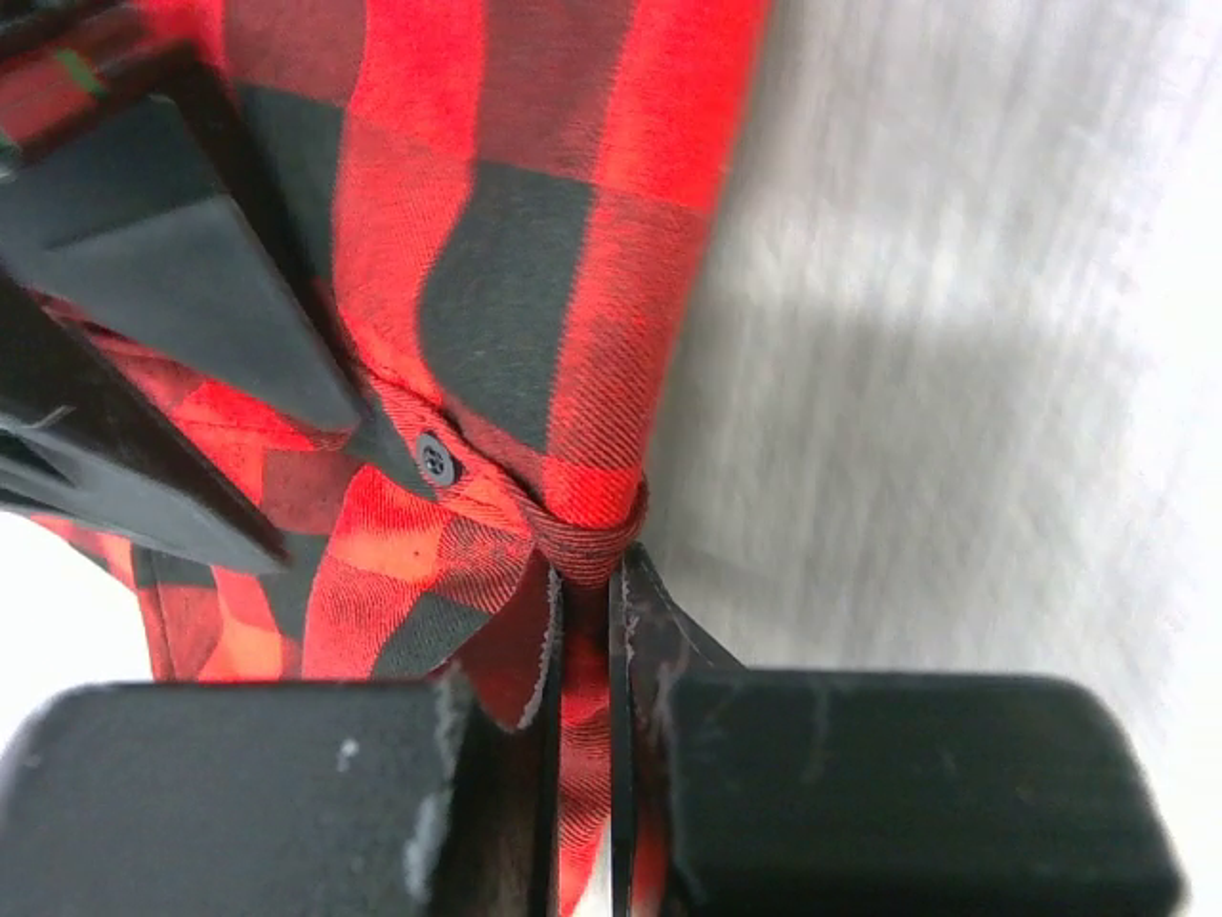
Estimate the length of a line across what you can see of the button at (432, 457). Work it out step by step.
Physical span ≈ 1.2 cm
Endpoints: (418, 436), (450, 484)
Span in the image = √((450 − 418)² + (484 − 436)²) = 58 px
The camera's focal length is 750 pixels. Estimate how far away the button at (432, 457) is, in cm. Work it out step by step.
Distance = focal length × physical span ÷ span in the image = 750 × 1.2 ÷ 58 = 15.5 cm
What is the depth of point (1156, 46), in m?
0.095
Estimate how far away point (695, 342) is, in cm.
14.2
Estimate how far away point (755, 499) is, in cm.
14.5
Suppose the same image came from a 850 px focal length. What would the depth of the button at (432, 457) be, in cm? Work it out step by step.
Distance = focal length × physical span ÷ span in the image = 850 × 1.2 ÷ 58 = 17.6 cm
